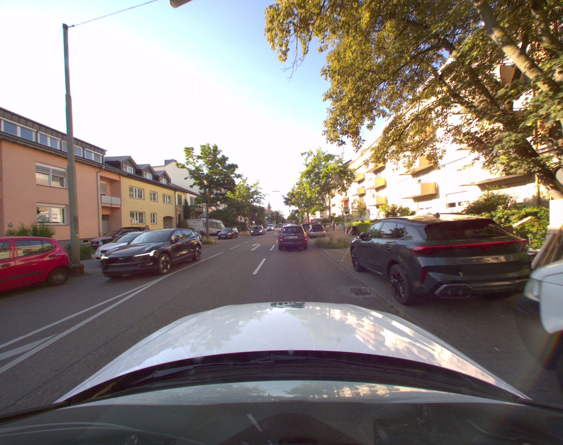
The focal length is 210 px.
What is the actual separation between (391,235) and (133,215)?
29.5 metres

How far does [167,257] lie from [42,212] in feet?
66.6

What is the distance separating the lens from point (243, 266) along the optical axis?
782 cm

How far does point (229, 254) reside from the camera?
11291 mm

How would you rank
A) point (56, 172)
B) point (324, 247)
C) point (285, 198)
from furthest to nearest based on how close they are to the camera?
point (285, 198) > point (56, 172) > point (324, 247)

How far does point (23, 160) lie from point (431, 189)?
3294 centimetres

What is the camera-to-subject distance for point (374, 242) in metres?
4.85

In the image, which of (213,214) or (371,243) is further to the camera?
(213,214)

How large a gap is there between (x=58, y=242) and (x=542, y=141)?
13.8m

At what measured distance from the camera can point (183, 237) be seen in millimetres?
9381

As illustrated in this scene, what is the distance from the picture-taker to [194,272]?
7.10 m

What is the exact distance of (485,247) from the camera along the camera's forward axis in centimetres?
311

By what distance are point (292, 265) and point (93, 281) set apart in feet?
21.2

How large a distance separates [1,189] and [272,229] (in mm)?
44185

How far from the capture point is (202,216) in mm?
45915

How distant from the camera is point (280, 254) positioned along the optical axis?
35.5 ft

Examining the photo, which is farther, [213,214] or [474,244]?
[213,214]

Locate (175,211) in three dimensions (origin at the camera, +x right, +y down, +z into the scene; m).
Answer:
(-17.32, -1.87, 35.00)

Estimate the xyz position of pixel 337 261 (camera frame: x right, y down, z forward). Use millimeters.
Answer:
(2224, 1521, 8406)

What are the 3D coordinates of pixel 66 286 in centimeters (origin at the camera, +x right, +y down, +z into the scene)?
(-642, 188, 646)

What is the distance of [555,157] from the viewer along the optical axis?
4894 mm

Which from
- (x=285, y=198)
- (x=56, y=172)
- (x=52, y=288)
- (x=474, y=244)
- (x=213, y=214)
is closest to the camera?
(x=474, y=244)

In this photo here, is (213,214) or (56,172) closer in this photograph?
(56,172)
